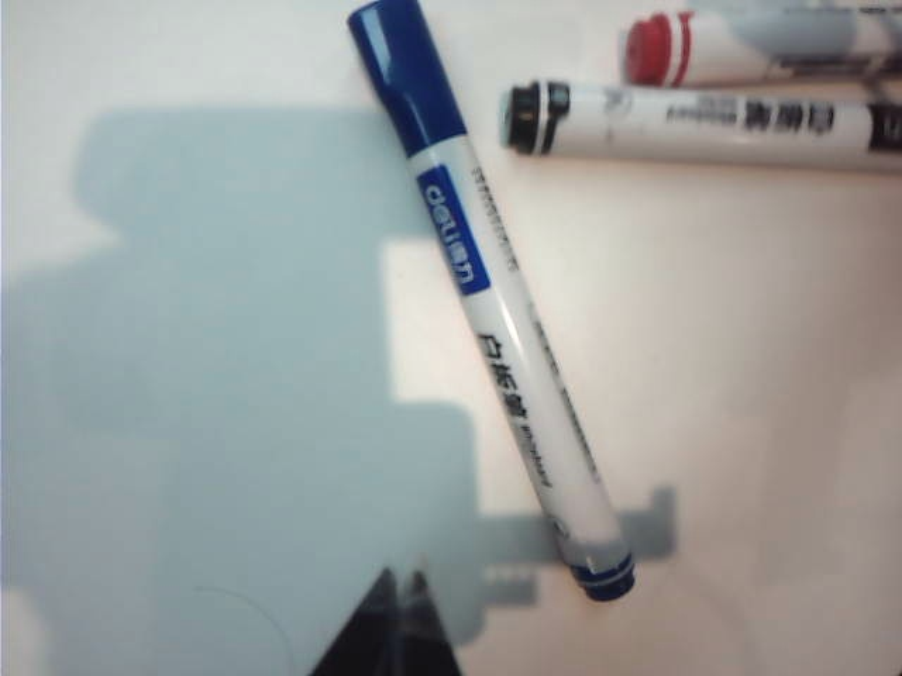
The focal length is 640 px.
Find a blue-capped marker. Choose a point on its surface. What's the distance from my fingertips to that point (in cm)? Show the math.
Where the fingertips would meet: pixel (400, 596), depth ~ 9.5 cm
Blue-capped marker: pixel (486, 302), depth ~ 14.2 cm
Forward = object depth - fingertip depth = 14.2 - 9.5 = 4.7 cm
Right of the fingertips ~ 1.5 cm
Down from the fingertips ~ -4.6 cm
Straight-line distance = sqrt(forward**2 + right**2 + down**2) = sqrt(4.7**2 + 1.5**2 + (-4.6)**2) = 6.7 cm
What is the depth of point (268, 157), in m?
0.149
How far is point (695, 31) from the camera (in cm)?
14.2
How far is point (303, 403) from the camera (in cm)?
15.6
